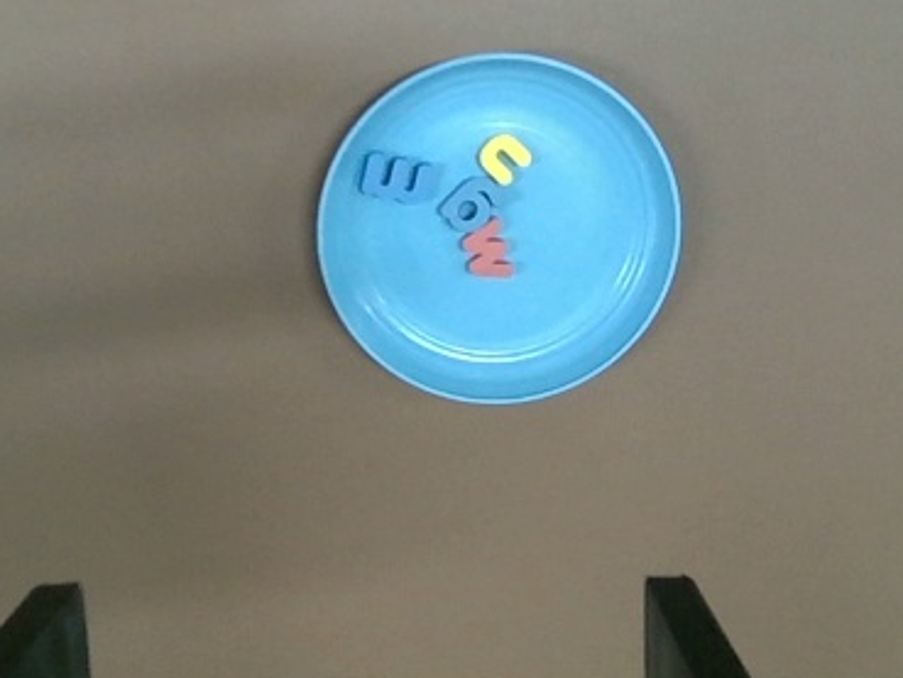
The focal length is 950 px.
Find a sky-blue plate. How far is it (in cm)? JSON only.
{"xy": [590, 214], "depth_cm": 53.4}
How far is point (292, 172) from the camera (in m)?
0.53
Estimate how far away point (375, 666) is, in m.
0.62
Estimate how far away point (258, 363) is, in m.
0.56
